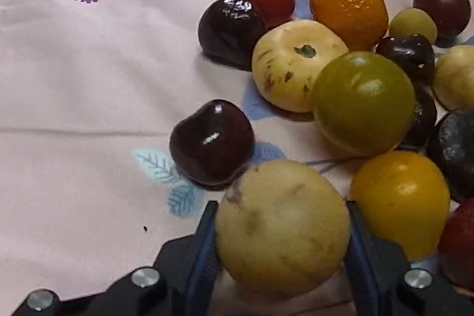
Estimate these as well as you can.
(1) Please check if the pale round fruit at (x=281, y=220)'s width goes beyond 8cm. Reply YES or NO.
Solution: NO.
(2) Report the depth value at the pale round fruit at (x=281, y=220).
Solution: ~0.093m.
